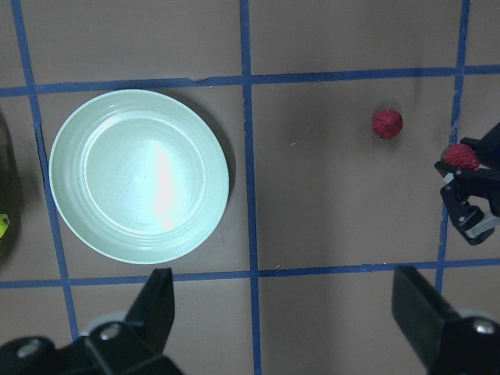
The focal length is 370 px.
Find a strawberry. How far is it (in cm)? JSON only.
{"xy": [458, 155], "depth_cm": 31.5}
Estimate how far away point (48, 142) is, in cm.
42.2
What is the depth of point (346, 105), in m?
0.42
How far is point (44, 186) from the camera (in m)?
0.43
